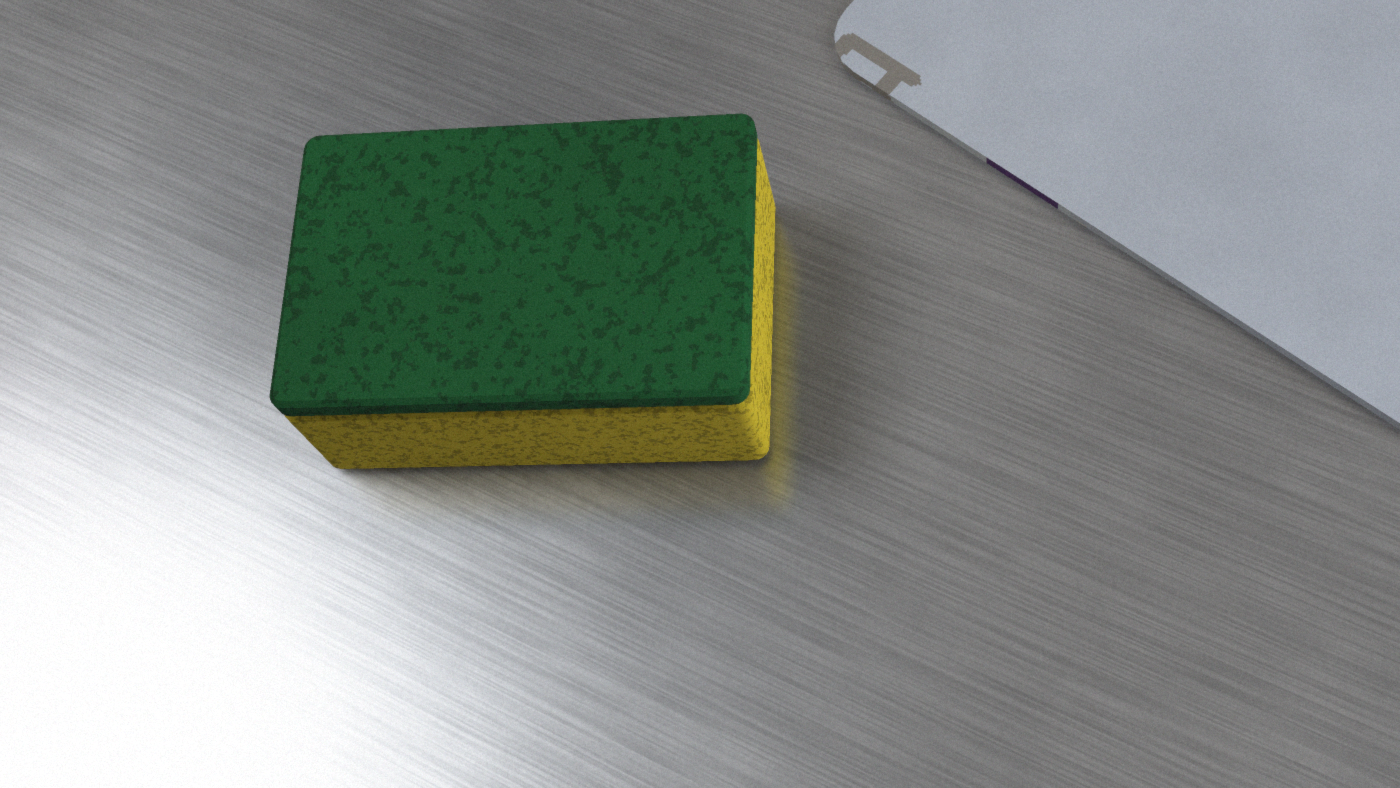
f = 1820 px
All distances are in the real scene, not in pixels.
**Tell me the distance between pixel (612, 393) and pixel (610, 180).**
4 centimetres

**Tell me the distance between pixel (293, 192) and the sponge located at (531, 295).**
9 centimetres

**Tell me the distance between pixel (1377, 583) and pixel (606, 244).**
15 centimetres

**Tell me the distance between pixel (205, 215) and pixel (264, 276).**
2 centimetres

**Need the farther of pixel (205, 215) and pixel (606, 244) from the camera.**
Pixel (205, 215)

**Checking: how far is the sponge located at (531, 295) from my camera right now?**
34 centimetres

**Range to pixel (610, 180)?**
34 centimetres

**How far is pixel (612, 393) from where the picture was taken?**
33 centimetres

